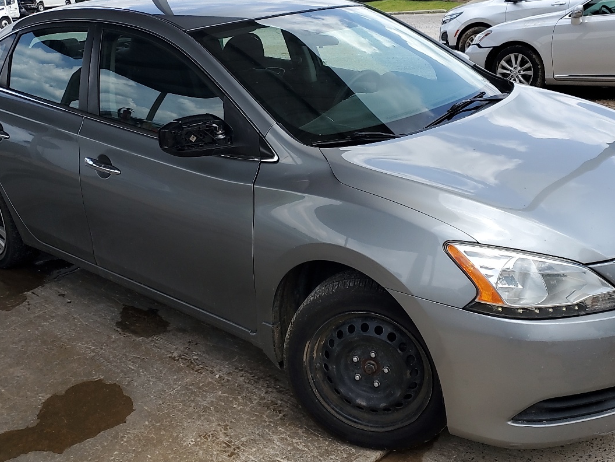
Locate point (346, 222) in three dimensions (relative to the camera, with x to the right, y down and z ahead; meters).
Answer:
(0.14, -0.03, 2.64)

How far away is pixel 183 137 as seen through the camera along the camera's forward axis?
290 cm

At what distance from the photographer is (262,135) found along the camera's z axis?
2.97 m

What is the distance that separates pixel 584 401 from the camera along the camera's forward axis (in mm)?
2434

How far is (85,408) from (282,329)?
97cm

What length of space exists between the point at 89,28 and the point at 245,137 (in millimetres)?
1306

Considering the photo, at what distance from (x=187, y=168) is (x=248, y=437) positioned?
1.14m

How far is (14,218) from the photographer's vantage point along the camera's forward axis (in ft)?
14.3

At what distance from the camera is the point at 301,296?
9.88 feet

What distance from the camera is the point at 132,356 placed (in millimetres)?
3708

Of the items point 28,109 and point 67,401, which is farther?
point 28,109

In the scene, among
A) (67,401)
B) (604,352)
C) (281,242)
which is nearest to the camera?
(604,352)

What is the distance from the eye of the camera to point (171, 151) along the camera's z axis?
2950 millimetres

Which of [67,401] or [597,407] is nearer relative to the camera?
[597,407]

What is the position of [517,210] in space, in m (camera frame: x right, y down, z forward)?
(0.71, -0.07, 2.49)

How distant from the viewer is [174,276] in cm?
336

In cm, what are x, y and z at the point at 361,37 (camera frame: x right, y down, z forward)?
(27, -98, 373)

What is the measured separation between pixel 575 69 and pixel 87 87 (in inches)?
272

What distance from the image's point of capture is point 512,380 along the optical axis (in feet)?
7.81

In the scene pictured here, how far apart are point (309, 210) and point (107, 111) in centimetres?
136

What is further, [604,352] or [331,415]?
[331,415]

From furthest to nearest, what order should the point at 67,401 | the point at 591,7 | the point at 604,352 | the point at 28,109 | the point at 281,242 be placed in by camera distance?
the point at 591,7 → the point at 28,109 → the point at 67,401 → the point at 281,242 → the point at 604,352

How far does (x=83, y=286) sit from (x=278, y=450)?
84.1 inches
